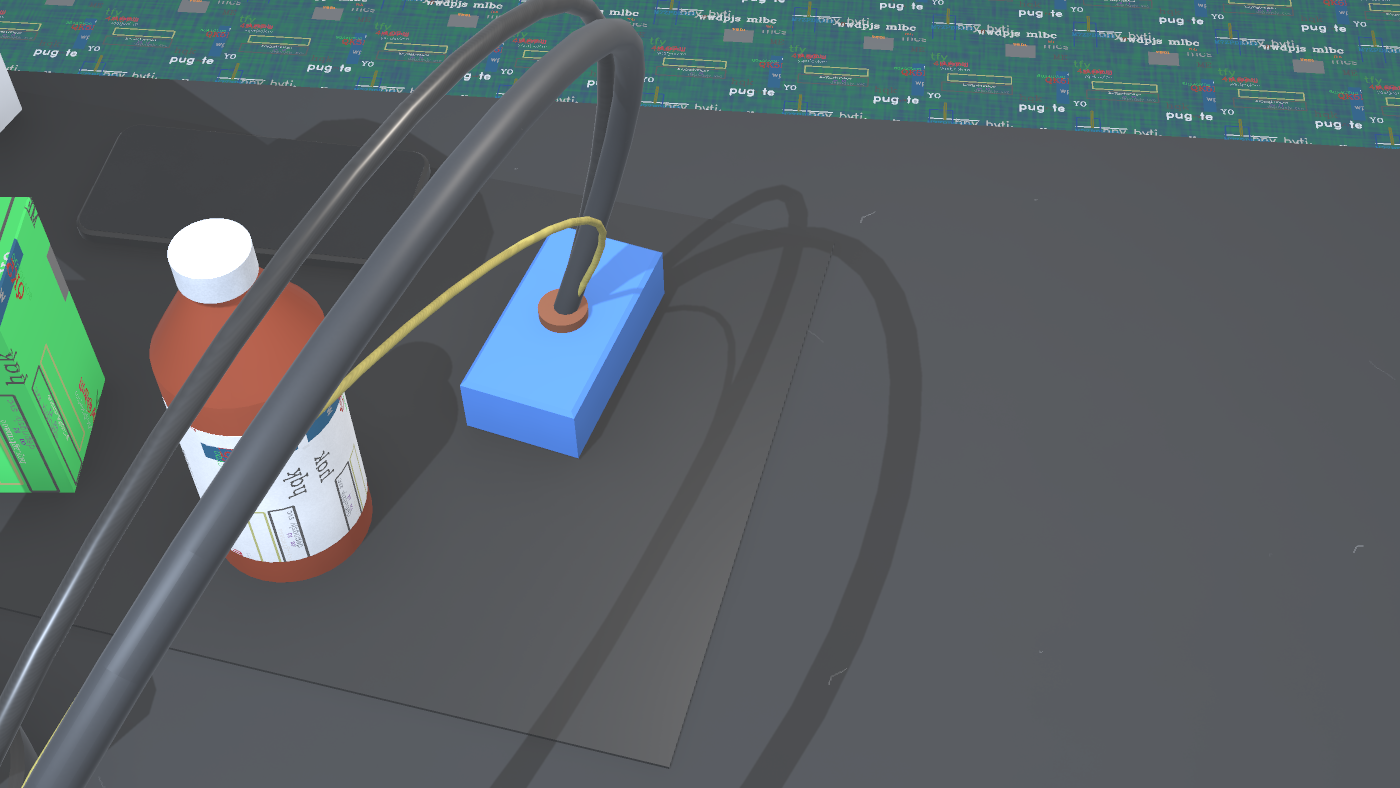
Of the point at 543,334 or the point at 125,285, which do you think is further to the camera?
the point at 125,285

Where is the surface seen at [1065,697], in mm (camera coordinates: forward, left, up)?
(756, -144, -120)

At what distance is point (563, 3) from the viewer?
0.646m

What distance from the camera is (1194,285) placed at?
35.09 inches

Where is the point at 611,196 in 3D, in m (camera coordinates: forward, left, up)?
(0.783, 0.036, 0.081)

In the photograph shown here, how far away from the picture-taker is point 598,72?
2.445 ft

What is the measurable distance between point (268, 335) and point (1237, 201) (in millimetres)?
479

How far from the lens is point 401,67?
2.356 meters

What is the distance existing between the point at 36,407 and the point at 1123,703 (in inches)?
17.82

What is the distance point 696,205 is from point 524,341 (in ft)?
0.460

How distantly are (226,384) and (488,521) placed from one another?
5.91 inches

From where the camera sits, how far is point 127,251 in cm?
91.5

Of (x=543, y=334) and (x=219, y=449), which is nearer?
(x=219, y=449)

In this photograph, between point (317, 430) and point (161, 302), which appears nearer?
point (317, 430)

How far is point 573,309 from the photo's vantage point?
0.834 meters

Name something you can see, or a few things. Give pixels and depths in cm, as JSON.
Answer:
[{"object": "bottle", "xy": [326, 461], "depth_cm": 75.2}]

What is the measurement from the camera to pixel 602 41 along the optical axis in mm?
556

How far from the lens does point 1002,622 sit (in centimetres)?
77.8
